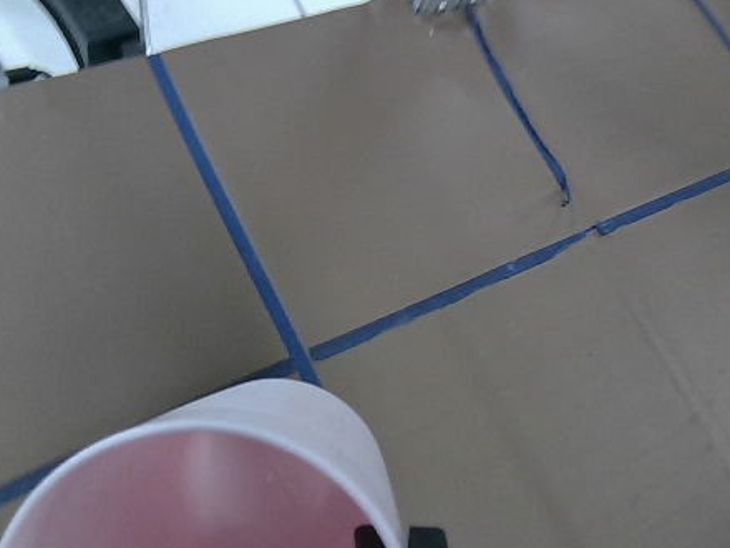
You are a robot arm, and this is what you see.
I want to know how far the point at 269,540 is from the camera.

20.9 centimeters

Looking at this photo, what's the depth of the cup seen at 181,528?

20.2 centimeters

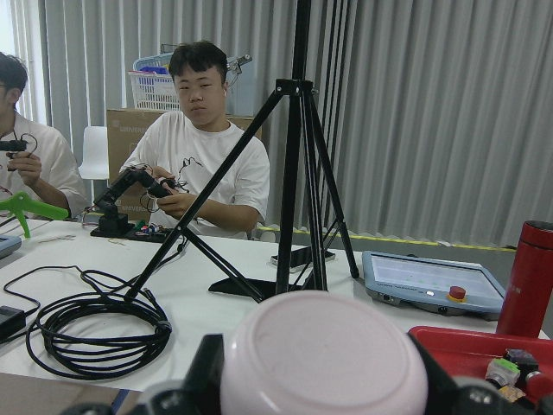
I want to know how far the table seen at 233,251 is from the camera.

103.0 centimeters

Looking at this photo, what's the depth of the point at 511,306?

68.1 centimeters

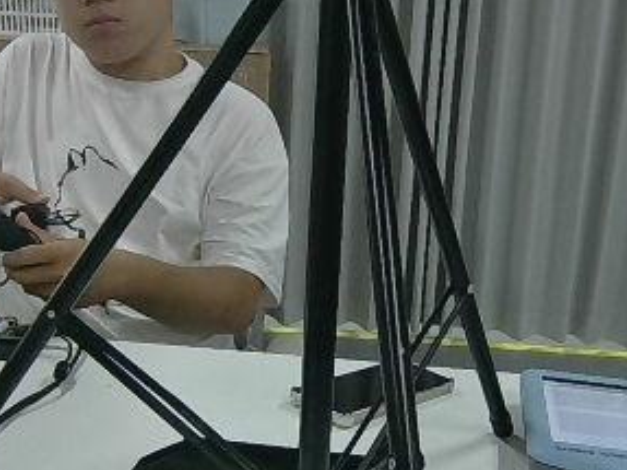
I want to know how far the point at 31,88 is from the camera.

151.4 centimeters

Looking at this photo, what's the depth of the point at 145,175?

66.2 centimeters

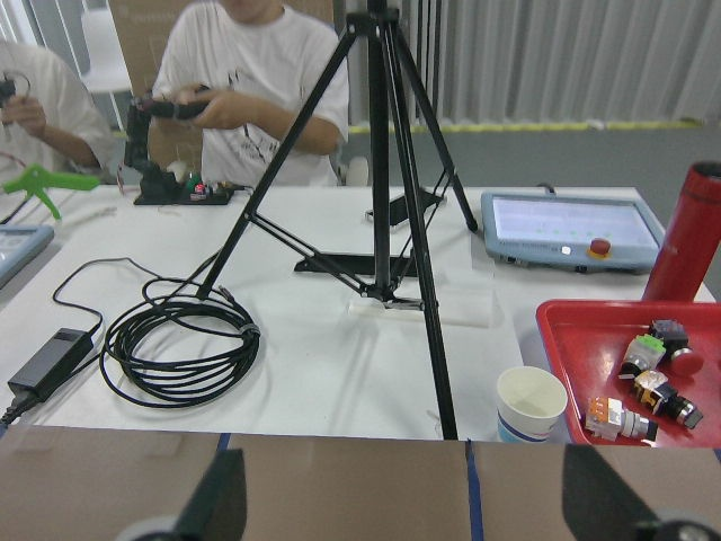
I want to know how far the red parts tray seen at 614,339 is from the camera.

71.0 centimeters

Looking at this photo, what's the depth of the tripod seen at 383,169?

64.5 centimeters

